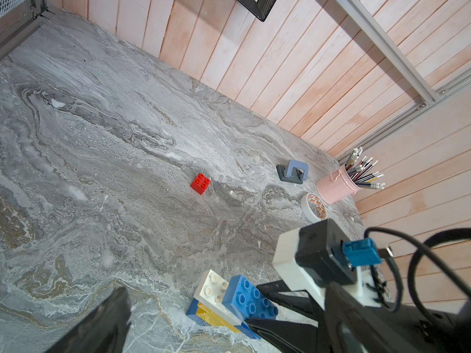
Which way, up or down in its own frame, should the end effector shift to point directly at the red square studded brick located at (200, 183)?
down
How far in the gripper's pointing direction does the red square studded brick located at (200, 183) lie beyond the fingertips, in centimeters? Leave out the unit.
31.8
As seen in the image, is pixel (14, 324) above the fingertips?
no
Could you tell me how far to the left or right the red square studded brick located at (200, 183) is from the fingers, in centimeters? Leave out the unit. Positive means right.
-5.8
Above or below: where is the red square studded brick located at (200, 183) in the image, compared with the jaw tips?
above
